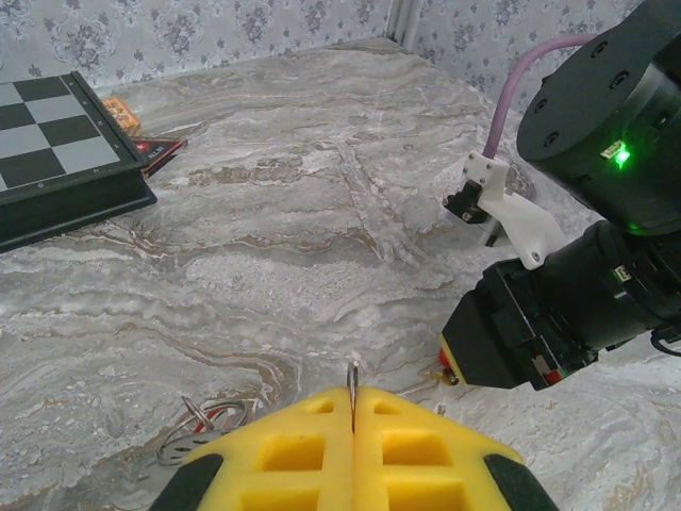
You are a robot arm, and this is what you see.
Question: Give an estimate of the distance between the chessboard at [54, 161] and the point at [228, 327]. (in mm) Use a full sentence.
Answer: Between the chessboard at [54, 161] and the point at [228, 327], the distance is 199 mm.

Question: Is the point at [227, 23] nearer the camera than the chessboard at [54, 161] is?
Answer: no

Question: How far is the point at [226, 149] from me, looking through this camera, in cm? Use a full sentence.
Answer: The z-distance from the camera to the point at [226, 149] is 44.8 cm.

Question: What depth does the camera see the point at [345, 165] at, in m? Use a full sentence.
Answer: The point at [345, 165] has a depth from the camera of 0.463 m.

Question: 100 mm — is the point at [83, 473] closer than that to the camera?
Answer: no

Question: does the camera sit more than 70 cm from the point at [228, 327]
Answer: no

